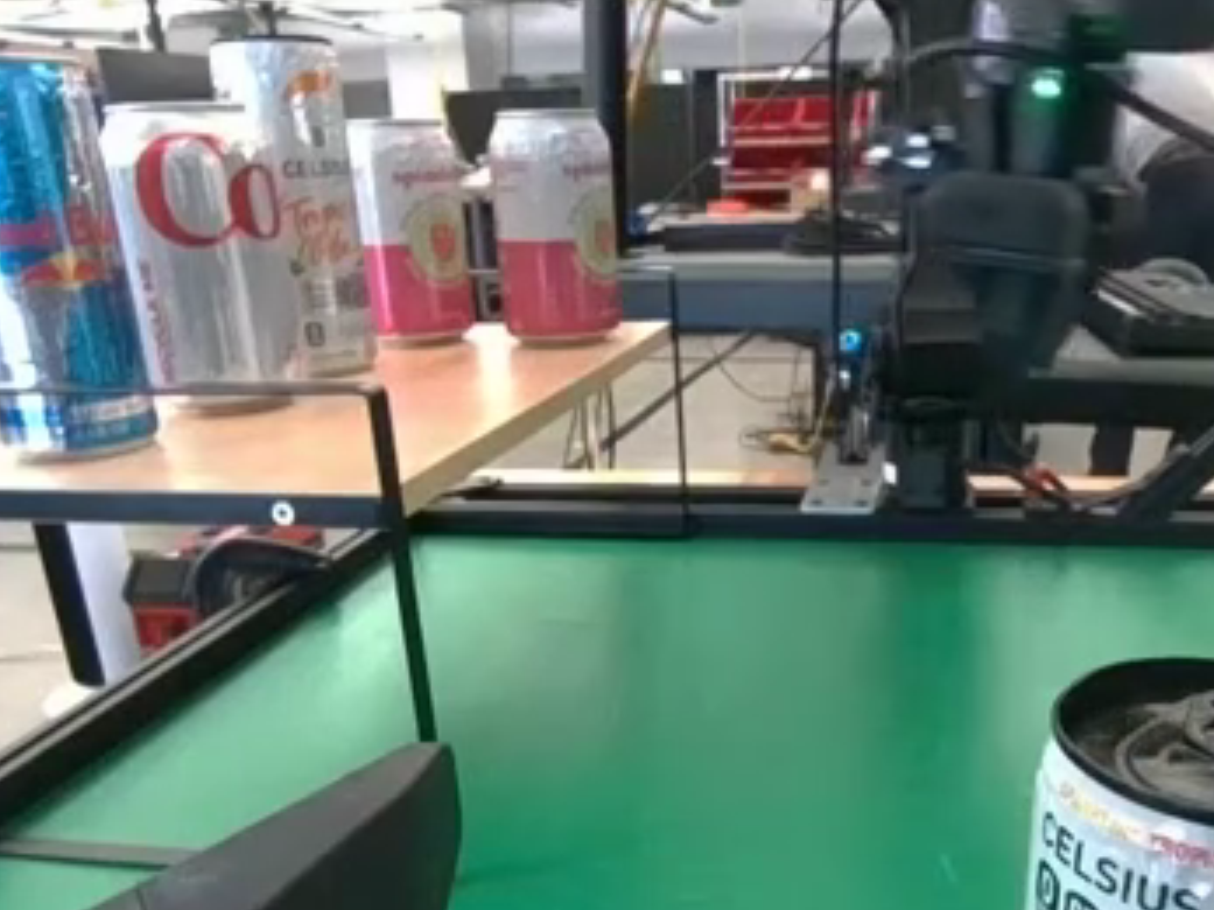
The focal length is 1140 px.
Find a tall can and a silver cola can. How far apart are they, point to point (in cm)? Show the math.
Tall can: pixel (8, 117), depth ≈ 36.7 cm
Silver cola can: pixel (187, 155), depth ≈ 44.0 cm
Difference in the image plane ≈ 2.8 cm
Depth difference = 44.0 - 36.7 = 7.3 cm
Straight-line distance = sqrt(difference in the image plane^2 + depth difference^2) = sqrt(2.8^2 + 7.3^2) = 7.8 cm
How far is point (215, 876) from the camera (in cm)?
7.5
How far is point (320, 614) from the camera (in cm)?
65.7
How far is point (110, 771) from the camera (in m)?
0.490
